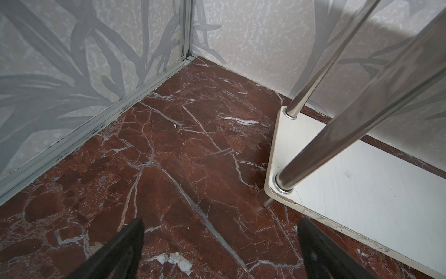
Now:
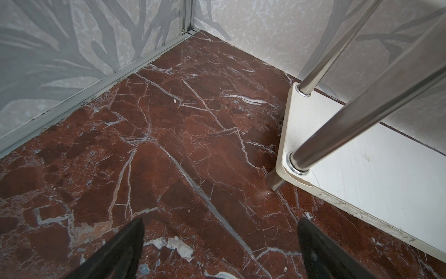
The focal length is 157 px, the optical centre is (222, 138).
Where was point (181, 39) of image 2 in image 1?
[181, 65]
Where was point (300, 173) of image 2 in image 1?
[285, 192]
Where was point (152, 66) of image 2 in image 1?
[155, 94]
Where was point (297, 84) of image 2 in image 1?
[285, 108]
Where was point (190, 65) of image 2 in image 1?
[188, 91]
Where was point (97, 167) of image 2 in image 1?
[107, 191]
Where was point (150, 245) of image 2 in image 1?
[154, 260]
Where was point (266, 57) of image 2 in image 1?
[259, 78]
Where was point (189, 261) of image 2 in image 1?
[188, 274]
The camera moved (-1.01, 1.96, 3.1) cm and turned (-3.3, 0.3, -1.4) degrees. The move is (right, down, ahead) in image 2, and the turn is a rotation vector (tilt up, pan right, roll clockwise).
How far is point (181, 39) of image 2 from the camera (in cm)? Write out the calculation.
Match in image 1: (181, 65)
Lens distortion: small, but non-square pixels can throw off triangulation
Depth ~ 42.7 cm
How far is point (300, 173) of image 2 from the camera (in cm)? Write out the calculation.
Match in image 1: (285, 192)
Lens distortion: small
Corrected for the turn = (285, 192) rotated by (3.3, -0.3, 1.4) degrees = (282, 183)
Disparity in x = 282 - 300 = -18 px
Pixels from centre = 282 - 222 = 60 px
Depth = (focal length * move right - pixels from centre * move ahead) / disparity = (157 * (-1.01) - 60 * 3.1) / (-18) = (-158.57 - 186) / (-18) = -344.57 / (-18) = 19.1 cm
